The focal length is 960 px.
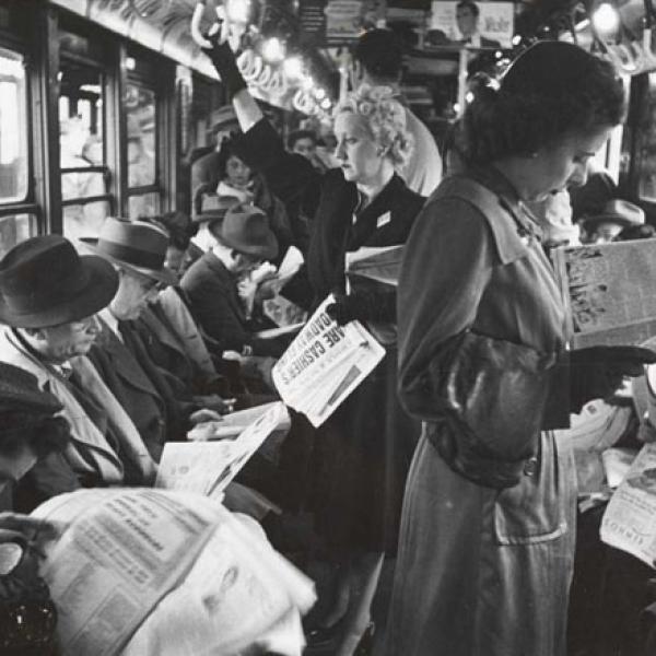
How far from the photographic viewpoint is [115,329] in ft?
10.8

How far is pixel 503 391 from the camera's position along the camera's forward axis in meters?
1.49

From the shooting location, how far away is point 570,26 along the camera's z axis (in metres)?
8.38

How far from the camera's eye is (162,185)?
278 inches

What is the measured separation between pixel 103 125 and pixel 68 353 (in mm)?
3384

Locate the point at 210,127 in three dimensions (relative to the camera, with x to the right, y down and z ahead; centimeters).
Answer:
(-105, -179, 853)

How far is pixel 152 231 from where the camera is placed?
343cm

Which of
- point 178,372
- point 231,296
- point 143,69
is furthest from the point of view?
point 143,69

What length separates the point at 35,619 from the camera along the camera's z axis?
1173 millimetres

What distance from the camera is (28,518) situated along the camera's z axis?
4.32 ft

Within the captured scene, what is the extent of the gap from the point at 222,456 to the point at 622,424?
123cm

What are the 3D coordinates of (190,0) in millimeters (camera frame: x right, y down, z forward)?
(-947, -2259, 6609)

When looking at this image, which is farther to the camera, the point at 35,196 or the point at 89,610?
the point at 35,196

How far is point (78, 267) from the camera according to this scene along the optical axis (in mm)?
2486

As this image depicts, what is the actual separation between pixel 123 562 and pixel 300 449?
85.4 inches

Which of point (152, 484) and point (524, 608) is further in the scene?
point (152, 484)

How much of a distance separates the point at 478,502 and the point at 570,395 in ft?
0.78

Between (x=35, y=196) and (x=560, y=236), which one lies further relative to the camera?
(x=35, y=196)

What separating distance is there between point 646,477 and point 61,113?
3344 millimetres

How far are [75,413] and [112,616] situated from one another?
1386 mm

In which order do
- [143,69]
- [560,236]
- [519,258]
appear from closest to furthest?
1. [519,258]
2. [560,236]
3. [143,69]

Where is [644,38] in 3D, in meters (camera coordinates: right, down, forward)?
(1.87, -1.71, 5.66)

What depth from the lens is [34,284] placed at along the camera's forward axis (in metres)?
2.36
